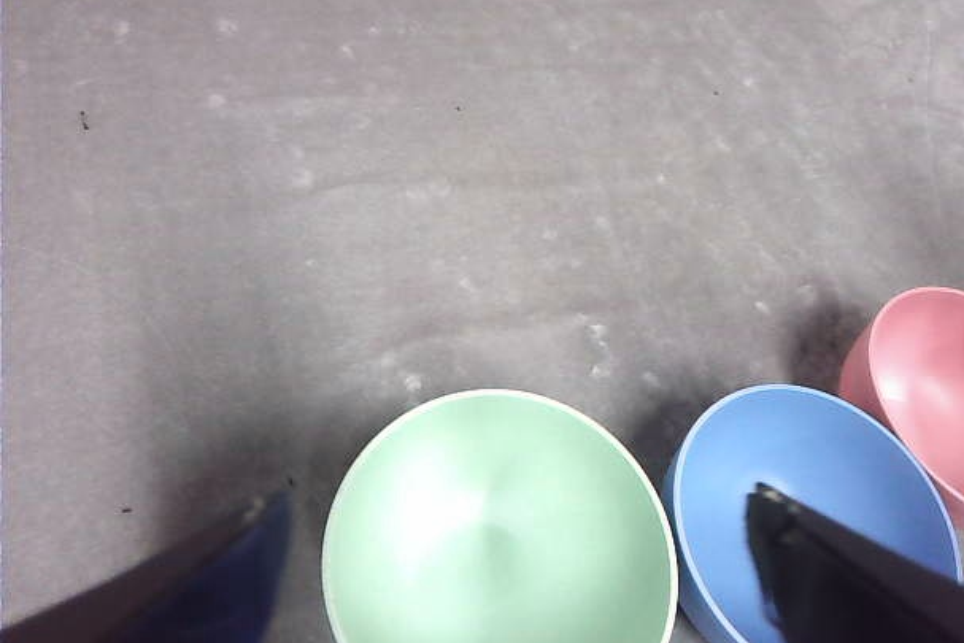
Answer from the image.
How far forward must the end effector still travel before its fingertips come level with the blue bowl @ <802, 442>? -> Estimated 25.3 cm.
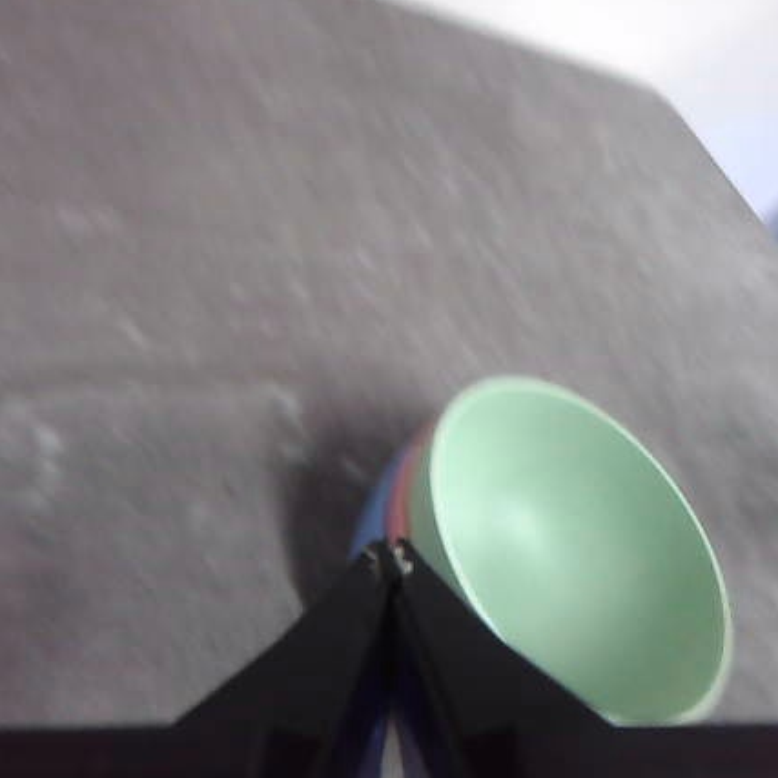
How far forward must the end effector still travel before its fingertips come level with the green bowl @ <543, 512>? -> Estimated 25.1 cm.
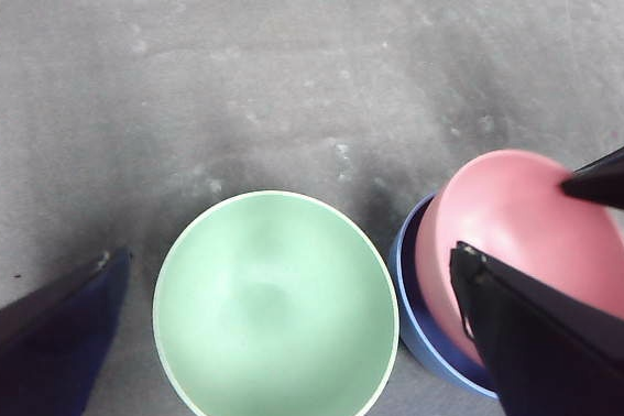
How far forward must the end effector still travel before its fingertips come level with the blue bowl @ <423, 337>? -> Estimated 14.3 cm.
